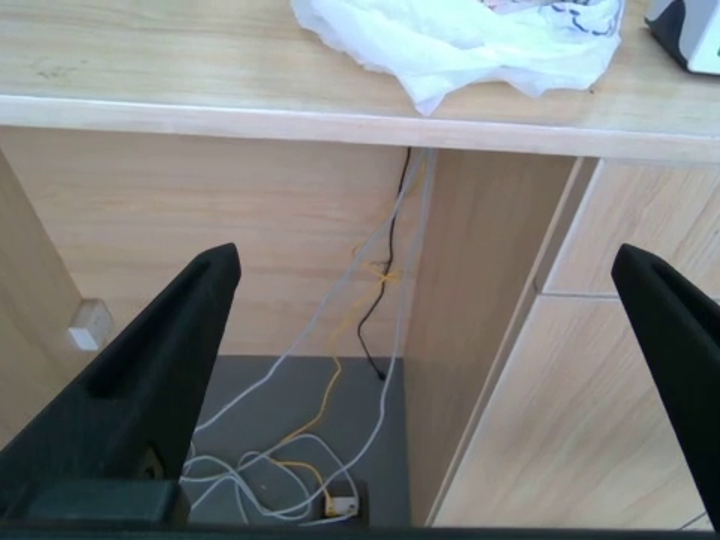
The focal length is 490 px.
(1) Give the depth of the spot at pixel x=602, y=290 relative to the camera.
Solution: Roughly 40.6 centimeters.
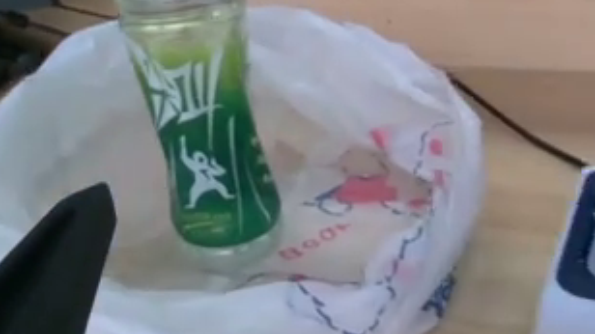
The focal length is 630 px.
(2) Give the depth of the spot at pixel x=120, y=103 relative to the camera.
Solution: Roughly 41.4 centimeters.
